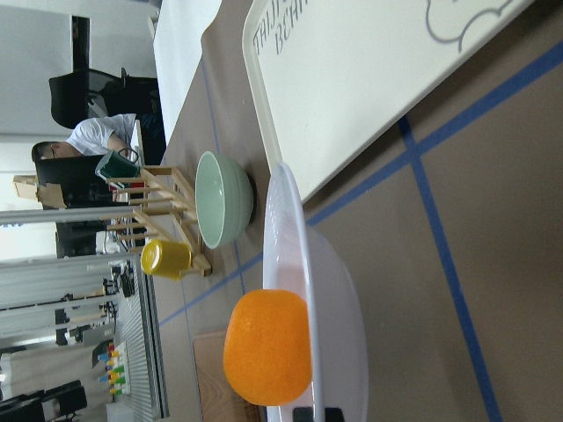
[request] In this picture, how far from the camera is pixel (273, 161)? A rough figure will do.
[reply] 0.51 m or so.
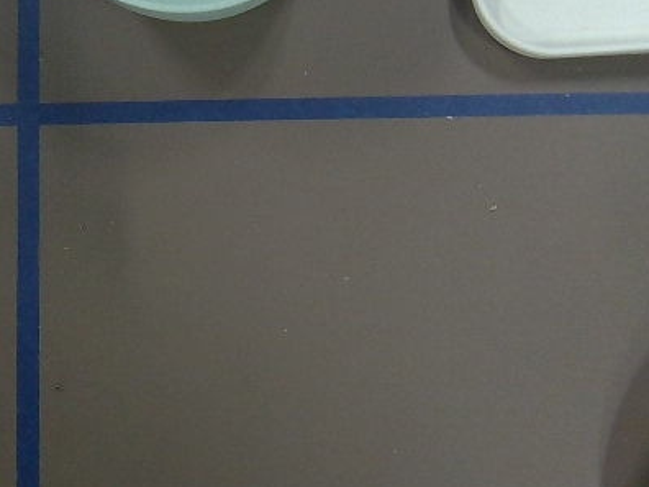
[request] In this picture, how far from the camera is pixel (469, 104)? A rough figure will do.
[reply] 0.35 m or so.
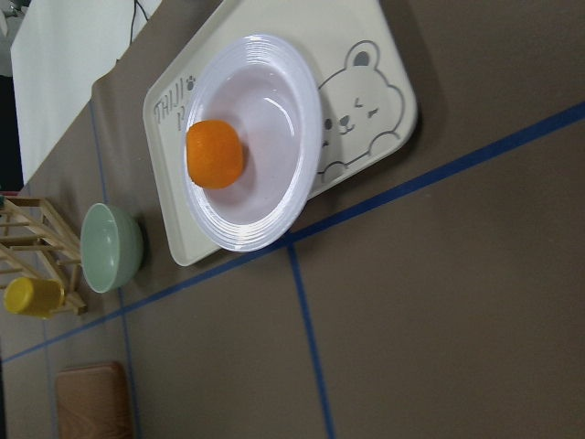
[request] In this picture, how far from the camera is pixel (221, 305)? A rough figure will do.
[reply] 0.53 m or so.
